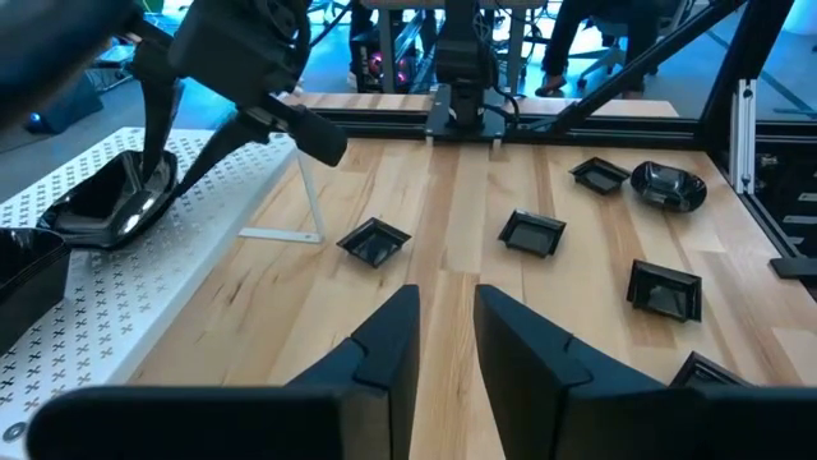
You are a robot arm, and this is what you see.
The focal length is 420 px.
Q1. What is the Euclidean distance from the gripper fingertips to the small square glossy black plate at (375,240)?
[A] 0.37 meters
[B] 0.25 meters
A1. A

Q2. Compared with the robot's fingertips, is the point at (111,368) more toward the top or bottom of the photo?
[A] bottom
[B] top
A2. A

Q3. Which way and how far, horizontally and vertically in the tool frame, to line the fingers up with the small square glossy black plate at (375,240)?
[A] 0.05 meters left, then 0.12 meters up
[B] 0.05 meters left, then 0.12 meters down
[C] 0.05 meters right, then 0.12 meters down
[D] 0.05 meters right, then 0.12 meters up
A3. B

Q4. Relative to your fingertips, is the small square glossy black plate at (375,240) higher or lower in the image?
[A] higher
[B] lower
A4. A

